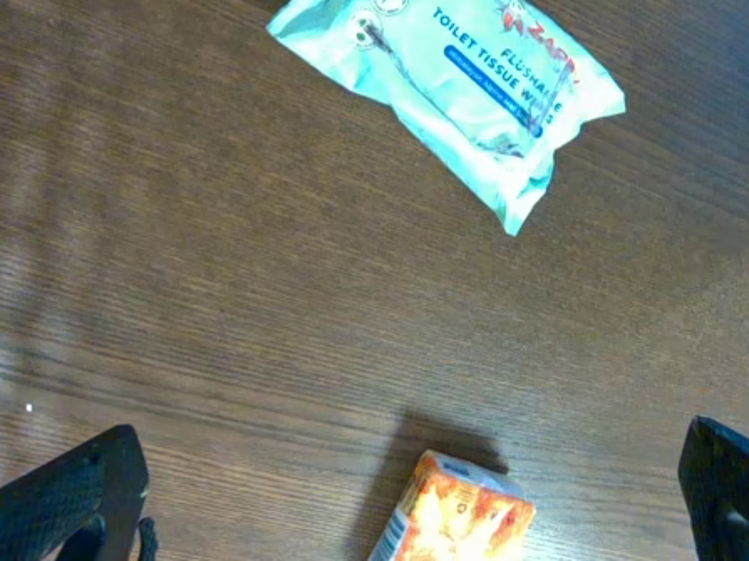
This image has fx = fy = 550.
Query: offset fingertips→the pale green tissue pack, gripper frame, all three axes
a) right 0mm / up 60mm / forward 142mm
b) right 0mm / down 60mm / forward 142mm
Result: a
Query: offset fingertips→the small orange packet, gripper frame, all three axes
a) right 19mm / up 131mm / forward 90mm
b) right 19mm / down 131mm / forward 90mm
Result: b
